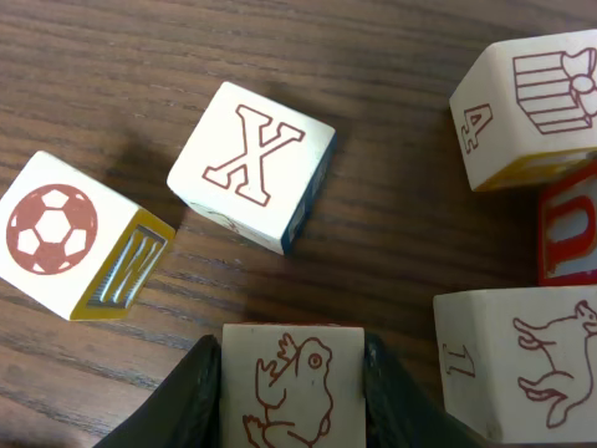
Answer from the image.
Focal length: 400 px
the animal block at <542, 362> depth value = 82mm
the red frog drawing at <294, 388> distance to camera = 81mm
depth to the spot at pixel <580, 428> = 80mm
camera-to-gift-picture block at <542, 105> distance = 96mm
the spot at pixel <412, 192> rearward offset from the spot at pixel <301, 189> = 32mm
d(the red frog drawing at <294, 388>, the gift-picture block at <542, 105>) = 86mm
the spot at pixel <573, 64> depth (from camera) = 98mm
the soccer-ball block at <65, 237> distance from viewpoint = 87mm
